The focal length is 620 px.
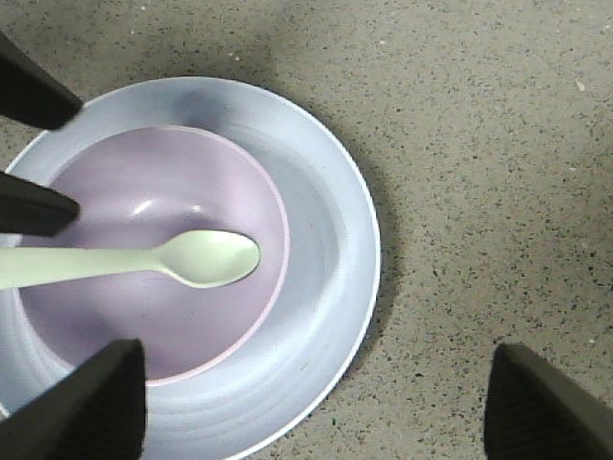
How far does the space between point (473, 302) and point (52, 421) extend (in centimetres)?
28.8

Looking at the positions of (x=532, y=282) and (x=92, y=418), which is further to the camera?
(x=532, y=282)

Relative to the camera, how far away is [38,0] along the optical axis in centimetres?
45.2

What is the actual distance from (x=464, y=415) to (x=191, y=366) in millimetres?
143

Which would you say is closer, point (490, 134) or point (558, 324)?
point (558, 324)

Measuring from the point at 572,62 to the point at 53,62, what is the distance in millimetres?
344

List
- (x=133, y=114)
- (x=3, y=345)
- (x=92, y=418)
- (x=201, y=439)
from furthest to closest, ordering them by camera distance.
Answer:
(x=133, y=114), (x=3, y=345), (x=201, y=439), (x=92, y=418)

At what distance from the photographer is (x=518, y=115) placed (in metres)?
0.390

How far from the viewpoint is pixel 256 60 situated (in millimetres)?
419

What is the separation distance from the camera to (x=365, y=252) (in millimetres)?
335

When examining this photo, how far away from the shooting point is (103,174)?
0.337m

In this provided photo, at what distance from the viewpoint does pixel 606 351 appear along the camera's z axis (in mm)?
329

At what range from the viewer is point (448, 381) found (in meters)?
0.328

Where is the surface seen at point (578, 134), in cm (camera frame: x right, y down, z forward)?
(16.7, -5.9, 38.2)

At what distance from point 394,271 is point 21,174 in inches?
8.68

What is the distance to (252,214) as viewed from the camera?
1.114ft

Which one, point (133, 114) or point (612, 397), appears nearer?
point (612, 397)

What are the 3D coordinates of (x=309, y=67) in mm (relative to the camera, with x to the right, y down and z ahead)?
(2, -108, 415)

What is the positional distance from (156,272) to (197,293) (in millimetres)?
28

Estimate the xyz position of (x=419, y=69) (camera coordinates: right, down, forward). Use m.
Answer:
(0.074, -0.106, 0.409)

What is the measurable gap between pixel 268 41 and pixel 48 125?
0.191 m

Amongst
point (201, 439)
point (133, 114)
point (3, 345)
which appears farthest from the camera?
point (133, 114)

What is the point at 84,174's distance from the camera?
332 millimetres
